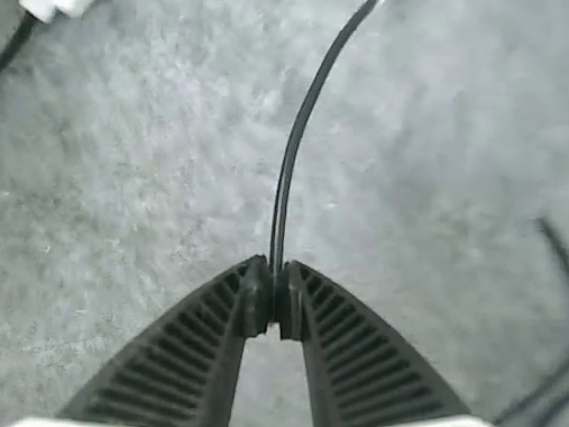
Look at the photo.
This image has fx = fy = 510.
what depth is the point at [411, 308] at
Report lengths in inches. Somewhere near 10 inches.
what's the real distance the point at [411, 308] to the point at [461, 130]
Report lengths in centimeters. It's about 9 centimeters.
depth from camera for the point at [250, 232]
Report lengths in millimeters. 233 millimeters.
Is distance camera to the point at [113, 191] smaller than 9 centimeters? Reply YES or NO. NO
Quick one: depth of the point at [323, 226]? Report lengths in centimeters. 24 centimeters or so.
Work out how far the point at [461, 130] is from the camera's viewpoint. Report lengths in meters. I'd say 0.24 meters.
